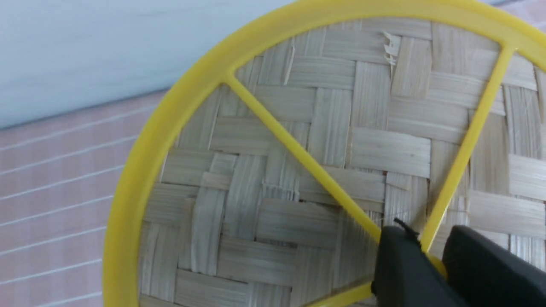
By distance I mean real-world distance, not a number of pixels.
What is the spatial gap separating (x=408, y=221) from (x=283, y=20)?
0.096 meters

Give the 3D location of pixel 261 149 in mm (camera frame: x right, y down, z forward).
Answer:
(-5, -4, 153)

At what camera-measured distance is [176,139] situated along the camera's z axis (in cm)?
15.9

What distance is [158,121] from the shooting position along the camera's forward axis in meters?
0.159

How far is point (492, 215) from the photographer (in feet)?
0.456

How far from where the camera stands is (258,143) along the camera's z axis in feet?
0.507

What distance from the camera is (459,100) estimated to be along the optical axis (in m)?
0.153

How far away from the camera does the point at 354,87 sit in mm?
158

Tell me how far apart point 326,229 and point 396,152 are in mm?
40

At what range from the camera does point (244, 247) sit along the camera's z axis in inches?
5.58

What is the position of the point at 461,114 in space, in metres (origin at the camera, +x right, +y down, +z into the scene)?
(0.073, -0.017, 0.151)

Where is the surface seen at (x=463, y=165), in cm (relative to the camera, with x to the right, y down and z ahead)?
(7.0, 0.3, 14.4)

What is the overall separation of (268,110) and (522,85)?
10.2 centimetres

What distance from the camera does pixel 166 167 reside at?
157 millimetres

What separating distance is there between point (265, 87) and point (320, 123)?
2.8 centimetres

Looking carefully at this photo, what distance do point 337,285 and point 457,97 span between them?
8.7cm

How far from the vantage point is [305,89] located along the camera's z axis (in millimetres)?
160

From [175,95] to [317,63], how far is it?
61 millimetres
